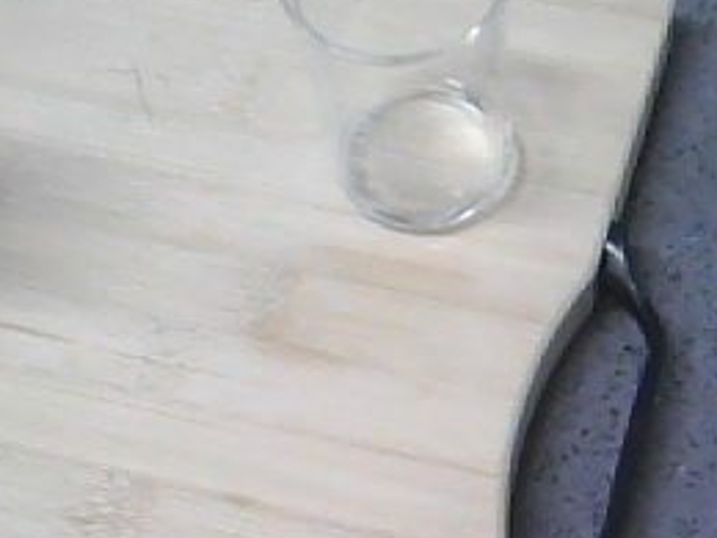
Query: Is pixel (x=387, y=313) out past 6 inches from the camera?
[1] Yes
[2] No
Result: 1
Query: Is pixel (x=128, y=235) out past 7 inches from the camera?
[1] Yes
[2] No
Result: 1
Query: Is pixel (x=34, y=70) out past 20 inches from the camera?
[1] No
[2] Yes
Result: 1
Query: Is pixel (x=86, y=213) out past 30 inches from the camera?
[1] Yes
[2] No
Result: 2
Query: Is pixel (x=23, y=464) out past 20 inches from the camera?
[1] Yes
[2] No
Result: 2
